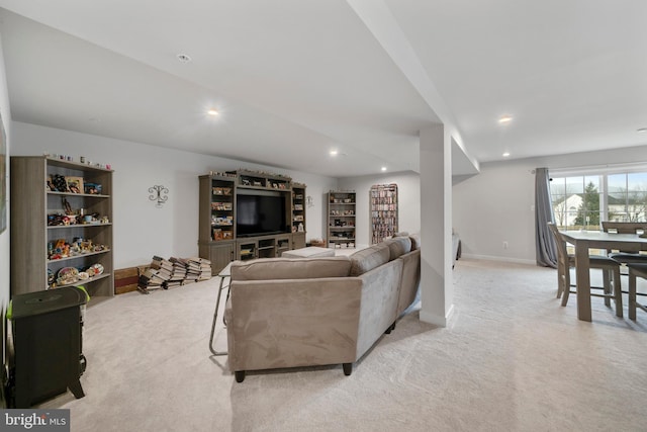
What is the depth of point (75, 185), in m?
3.281
